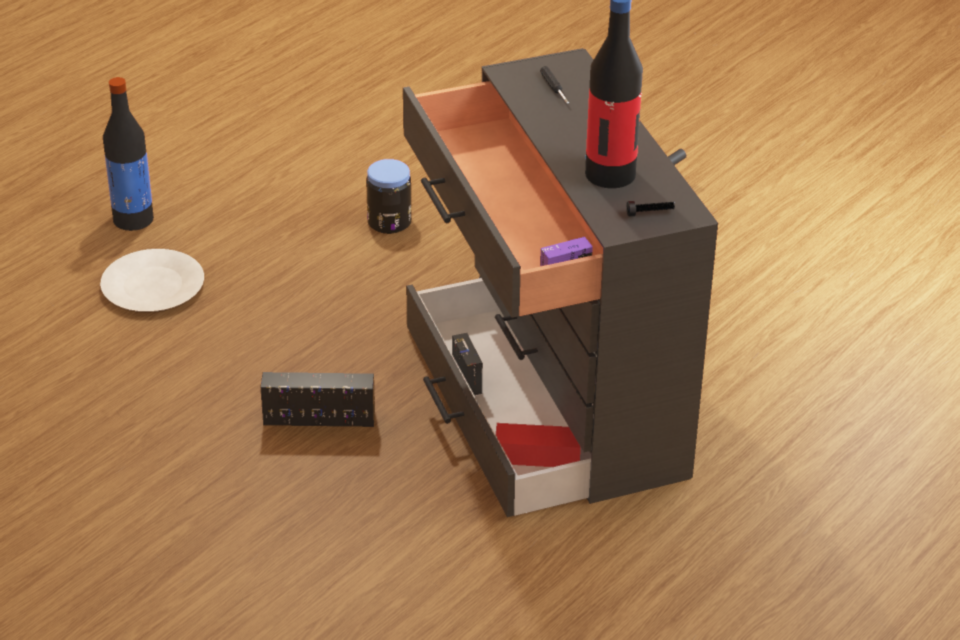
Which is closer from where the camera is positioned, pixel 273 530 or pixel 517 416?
pixel 273 530

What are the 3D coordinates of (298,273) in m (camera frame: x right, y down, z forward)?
(-0.329, -0.084, 3.697)

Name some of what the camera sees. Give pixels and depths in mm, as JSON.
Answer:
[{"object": "jar", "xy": [389, 196], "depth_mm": 3735}, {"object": "box", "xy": [318, 399], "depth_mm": 3333}]

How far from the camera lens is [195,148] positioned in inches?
157.96

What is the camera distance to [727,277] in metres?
3.699

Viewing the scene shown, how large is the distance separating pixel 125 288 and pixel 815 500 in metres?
1.284

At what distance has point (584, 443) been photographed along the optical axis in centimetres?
315.5

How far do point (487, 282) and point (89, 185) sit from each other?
0.894 meters

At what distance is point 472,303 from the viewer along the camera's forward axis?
11.728 feet

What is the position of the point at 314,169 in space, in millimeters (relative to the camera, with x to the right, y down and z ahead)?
(-321, -292, 3959)

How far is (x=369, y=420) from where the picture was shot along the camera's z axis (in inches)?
132.29

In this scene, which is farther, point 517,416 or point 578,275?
point 517,416

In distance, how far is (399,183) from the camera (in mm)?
3729

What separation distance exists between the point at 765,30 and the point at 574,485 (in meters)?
1.547

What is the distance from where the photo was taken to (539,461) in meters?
3.279

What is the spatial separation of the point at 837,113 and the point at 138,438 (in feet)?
5.340

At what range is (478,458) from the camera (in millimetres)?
3287

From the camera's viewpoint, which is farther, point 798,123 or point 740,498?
point 798,123
